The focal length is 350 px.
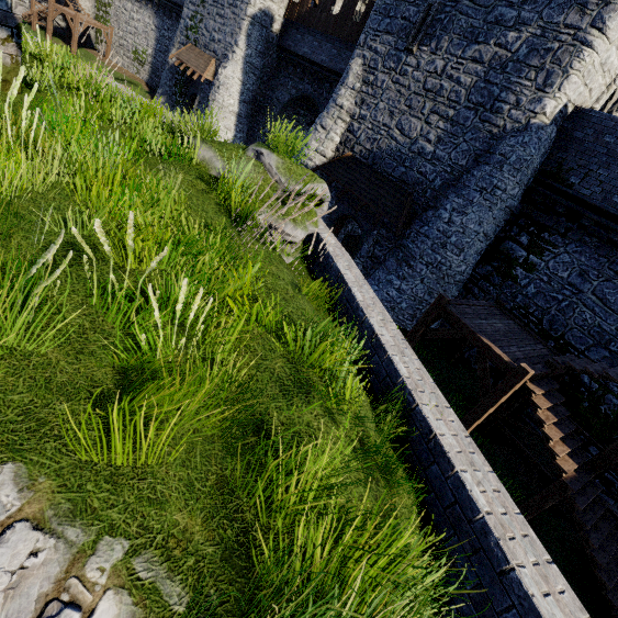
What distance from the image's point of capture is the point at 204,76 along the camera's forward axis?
24.0 metres

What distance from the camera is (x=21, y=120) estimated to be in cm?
416

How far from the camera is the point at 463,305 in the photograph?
1203 centimetres

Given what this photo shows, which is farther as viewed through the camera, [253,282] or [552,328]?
[552,328]

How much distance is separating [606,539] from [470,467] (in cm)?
913

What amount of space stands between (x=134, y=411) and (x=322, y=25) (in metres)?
26.1

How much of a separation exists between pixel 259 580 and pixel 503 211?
1489cm

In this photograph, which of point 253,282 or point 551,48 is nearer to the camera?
point 253,282

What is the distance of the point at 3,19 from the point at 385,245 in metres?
14.4

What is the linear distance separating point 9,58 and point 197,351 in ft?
19.7

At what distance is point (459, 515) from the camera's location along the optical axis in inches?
131

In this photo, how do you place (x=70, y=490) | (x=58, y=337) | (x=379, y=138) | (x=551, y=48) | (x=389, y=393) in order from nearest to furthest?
(x=70, y=490) < (x=58, y=337) < (x=389, y=393) < (x=551, y=48) < (x=379, y=138)

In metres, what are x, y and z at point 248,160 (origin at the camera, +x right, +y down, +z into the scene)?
(-1.18, -2.89, 6.67)

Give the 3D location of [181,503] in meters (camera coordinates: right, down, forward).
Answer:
(-0.74, 1.12, 2.06)

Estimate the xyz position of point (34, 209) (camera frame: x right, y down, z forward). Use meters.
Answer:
(-2.83, -1.03, 3.45)

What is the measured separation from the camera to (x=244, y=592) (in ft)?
6.16

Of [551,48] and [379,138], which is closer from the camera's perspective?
[551,48]

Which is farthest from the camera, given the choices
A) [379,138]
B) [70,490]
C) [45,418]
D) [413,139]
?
[379,138]

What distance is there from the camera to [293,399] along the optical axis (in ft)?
10.3

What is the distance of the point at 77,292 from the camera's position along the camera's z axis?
287cm

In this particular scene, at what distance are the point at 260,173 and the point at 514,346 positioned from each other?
9.23 m

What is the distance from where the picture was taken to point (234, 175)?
593 centimetres

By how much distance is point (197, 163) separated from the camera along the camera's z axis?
6564 mm
